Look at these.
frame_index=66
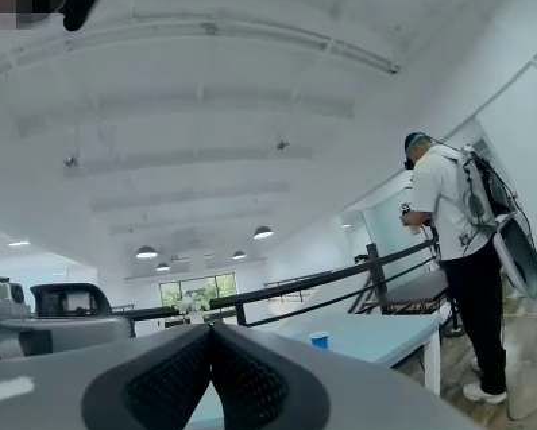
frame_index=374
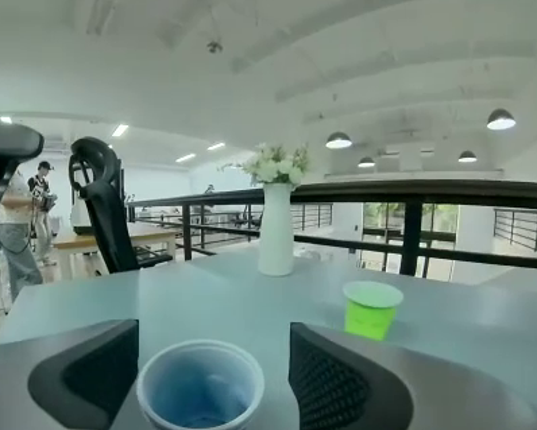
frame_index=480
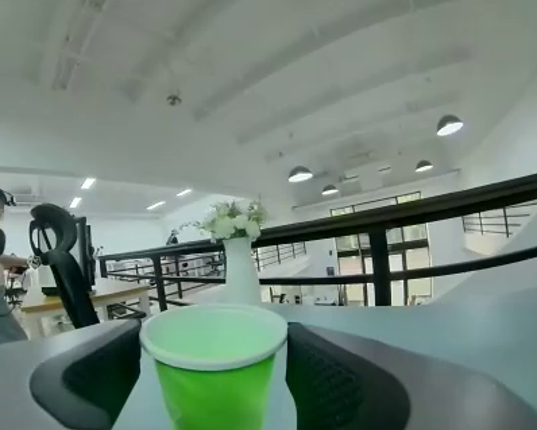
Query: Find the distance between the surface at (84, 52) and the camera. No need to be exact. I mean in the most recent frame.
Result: 151 centimeters.
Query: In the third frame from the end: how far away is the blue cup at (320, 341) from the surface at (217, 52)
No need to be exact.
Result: 296 centimeters.
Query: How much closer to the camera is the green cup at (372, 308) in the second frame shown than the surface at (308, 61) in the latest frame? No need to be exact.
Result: 295 centimeters.
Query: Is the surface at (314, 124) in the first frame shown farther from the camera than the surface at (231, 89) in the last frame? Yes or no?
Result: Yes.
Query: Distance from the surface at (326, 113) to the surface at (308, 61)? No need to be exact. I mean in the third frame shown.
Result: 164 centimeters.
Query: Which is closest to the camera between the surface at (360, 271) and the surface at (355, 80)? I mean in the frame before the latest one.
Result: The surface at (360, 271).
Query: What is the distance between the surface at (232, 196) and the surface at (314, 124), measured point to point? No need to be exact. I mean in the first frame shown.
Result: 285 centimeters.
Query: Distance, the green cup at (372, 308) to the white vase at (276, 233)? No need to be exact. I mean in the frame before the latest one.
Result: 33 centimeters.
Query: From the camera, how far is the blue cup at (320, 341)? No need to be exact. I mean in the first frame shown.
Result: 71 centimeters.
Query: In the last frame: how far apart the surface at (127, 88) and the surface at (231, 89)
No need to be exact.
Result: 184 centimeters.
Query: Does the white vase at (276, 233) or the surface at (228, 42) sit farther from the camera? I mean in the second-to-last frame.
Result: The surface at (228, 42).
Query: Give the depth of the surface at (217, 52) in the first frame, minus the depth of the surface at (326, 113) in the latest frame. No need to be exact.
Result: -256 centimeters.
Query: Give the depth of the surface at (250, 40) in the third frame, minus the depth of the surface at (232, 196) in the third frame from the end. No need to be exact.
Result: -314 centimeters.
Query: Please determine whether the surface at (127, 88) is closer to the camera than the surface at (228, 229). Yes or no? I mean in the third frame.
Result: No.
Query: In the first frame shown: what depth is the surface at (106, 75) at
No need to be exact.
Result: 170 centimeters.
